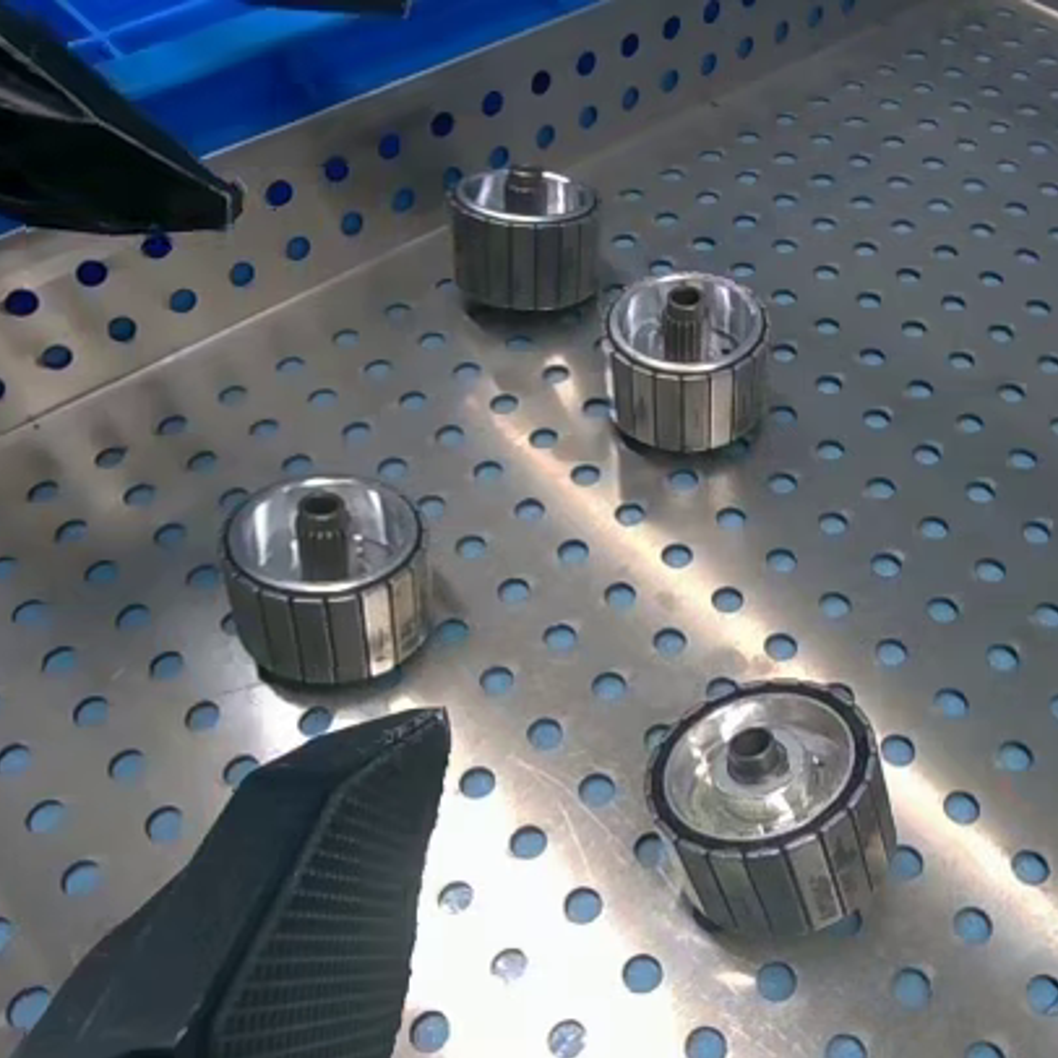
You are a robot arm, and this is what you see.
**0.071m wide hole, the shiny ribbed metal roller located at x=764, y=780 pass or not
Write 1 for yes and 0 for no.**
1

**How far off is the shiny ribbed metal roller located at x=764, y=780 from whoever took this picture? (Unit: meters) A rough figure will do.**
Estimated at 0.17m.

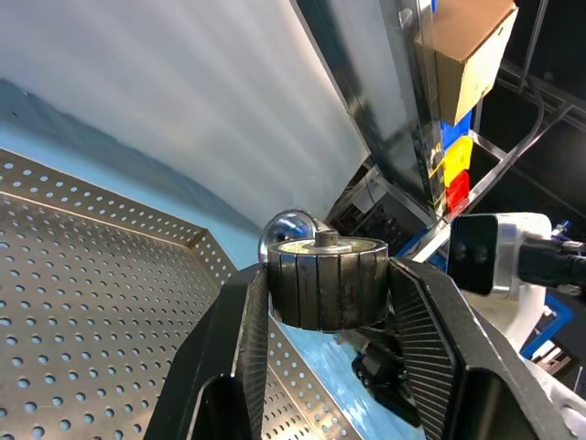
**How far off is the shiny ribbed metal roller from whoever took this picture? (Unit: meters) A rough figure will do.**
Estimated at 0.09m.

